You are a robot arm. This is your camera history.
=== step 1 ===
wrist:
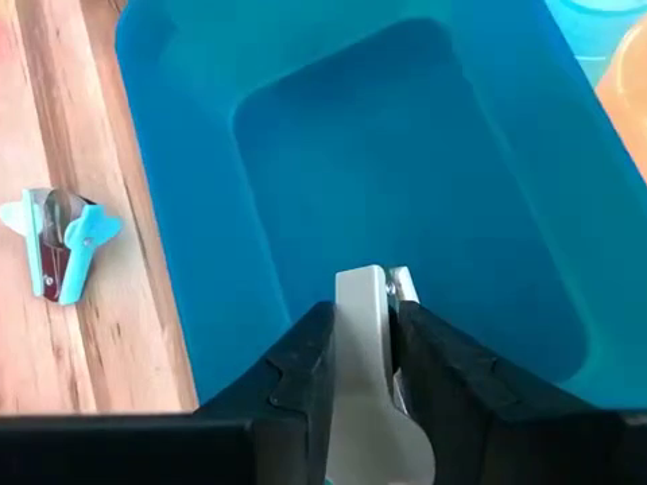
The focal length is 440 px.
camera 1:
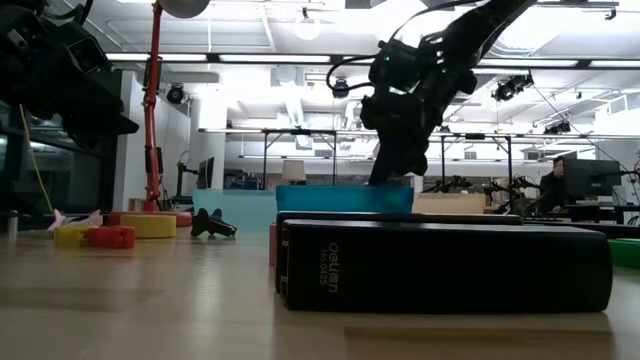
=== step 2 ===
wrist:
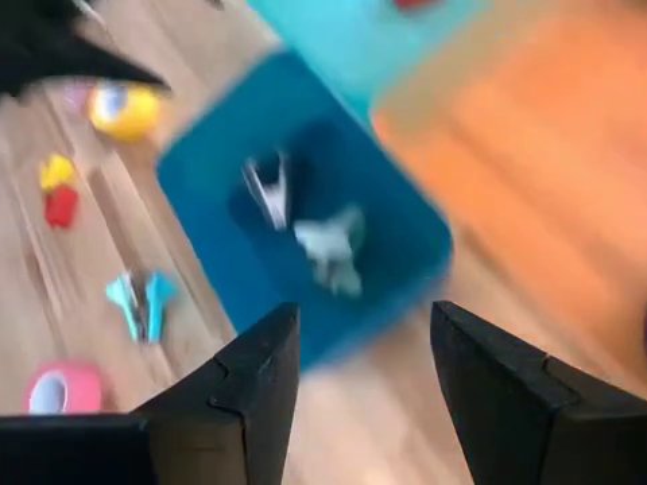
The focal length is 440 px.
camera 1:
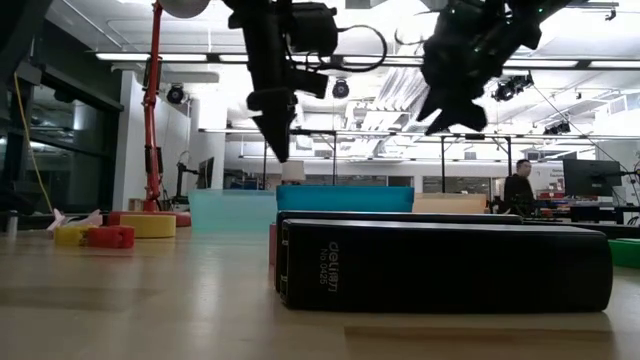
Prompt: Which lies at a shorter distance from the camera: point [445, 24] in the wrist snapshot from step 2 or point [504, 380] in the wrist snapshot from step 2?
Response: Going with point [504, 380] in the wrist snapshot from step 2.

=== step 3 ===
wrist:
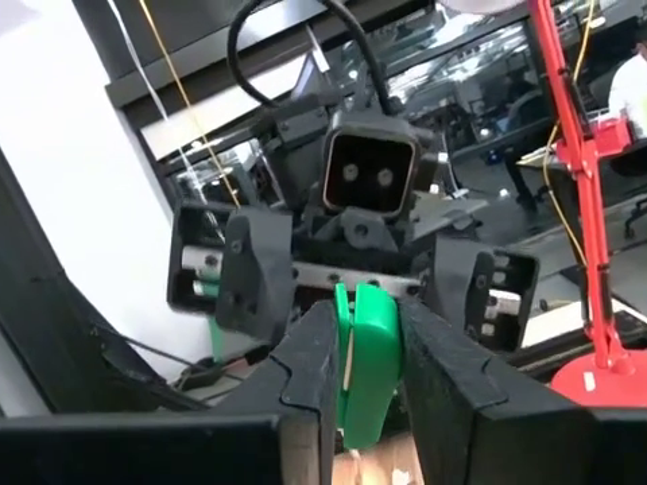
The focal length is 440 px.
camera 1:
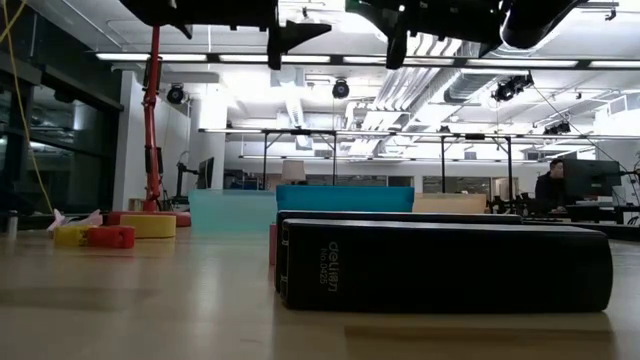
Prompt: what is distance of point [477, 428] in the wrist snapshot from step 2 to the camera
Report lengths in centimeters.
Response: About 8.0 cm.

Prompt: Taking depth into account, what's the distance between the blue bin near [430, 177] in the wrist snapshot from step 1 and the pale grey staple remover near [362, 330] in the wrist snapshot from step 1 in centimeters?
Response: Approximately 10.2 cm.

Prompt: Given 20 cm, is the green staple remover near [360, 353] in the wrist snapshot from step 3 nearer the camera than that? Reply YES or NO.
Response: YES

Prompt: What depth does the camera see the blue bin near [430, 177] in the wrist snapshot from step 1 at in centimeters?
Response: Estimated at 18.1 cm.

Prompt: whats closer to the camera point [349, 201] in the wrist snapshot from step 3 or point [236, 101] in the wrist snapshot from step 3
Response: Point [349, 201] in the wrist snapshot from step 3 is the nearer one.

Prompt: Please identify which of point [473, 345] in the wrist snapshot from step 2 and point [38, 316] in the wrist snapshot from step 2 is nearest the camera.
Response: Pretty sure it's point [473, 345] in the wrist snapshot from step 2.

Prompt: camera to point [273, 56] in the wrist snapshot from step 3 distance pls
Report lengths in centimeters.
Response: It's roughly 378.8 cm from the lens.

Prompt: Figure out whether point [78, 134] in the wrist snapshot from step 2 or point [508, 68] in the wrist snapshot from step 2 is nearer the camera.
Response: That's point [508, 68] in the wrist snapshot from step 2.

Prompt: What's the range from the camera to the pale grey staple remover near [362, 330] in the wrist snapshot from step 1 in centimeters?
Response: Its depth is about 9.8 cm.

